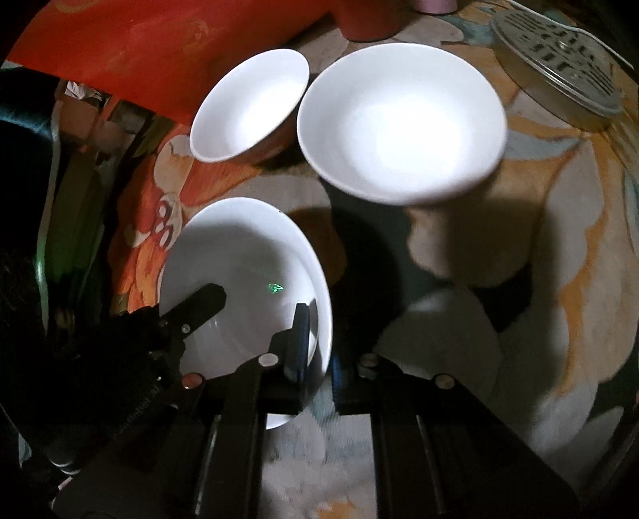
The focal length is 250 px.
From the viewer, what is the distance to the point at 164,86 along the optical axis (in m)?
0.176

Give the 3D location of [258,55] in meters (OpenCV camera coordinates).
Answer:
(-0.047, -0.164, 0.149)

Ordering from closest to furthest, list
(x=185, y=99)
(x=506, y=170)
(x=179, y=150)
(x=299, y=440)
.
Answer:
1. (x=506, y=170)
2. (x=299, y=440)
3. (x=185, y=99)
4. (x=179, y=150)

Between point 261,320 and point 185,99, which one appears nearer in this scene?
point 261,320

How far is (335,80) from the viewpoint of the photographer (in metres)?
0.121

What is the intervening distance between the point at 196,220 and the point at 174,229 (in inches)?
5.30

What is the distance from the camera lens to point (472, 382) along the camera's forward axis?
0.350 feet

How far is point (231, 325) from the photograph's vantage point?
0.144 metres

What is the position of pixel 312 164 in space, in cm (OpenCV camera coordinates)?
(-0.1, -4.3, 11.1)

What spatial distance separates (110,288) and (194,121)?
1.030ft

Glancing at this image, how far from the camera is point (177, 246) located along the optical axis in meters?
0.124

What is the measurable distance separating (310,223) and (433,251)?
0.080 m

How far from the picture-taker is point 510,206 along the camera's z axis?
0.363 ft

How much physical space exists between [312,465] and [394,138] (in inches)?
9.35

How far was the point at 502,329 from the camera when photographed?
0.105 m

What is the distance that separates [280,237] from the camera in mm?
116

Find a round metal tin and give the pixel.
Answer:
(555,67)

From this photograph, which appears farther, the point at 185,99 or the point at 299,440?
the point at 185,99
